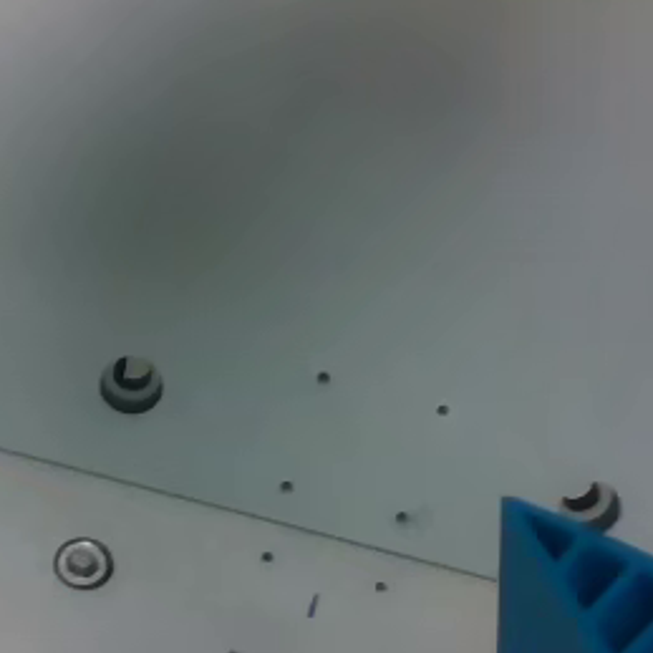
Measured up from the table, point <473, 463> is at 0 cm.
